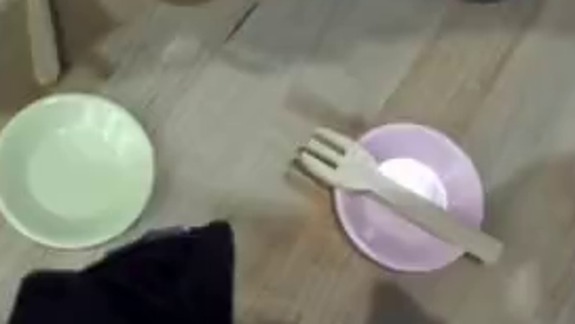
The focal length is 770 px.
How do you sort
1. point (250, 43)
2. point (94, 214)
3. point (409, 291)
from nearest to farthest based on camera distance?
1. point (94, 214)
2. point (409, 291)
3. point (250, 43)

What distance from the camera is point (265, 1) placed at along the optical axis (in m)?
0.433

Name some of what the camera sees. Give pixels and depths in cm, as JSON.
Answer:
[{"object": "pink plate", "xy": [430, 162], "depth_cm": 41.3}]

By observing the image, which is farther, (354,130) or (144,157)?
(354,130)

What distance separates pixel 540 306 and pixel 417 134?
0.360 feet

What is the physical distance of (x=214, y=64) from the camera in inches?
16.36

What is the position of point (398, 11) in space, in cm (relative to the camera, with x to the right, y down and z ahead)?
(6.3, -8.5, 44.8)

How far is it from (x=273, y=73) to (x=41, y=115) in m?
0.125

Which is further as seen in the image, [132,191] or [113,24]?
[113,24]

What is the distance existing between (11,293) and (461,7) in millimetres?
294

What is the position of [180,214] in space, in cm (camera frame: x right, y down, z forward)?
(-5.4, 2.7, 38.6)

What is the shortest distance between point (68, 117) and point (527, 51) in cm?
26.2

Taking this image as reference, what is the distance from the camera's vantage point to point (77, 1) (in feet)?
1.350

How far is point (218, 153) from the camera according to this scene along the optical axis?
400 mm

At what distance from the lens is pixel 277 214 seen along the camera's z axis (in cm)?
39.6

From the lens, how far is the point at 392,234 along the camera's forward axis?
0.398 metres

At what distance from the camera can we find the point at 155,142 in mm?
396

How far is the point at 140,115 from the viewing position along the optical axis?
0.399 metres
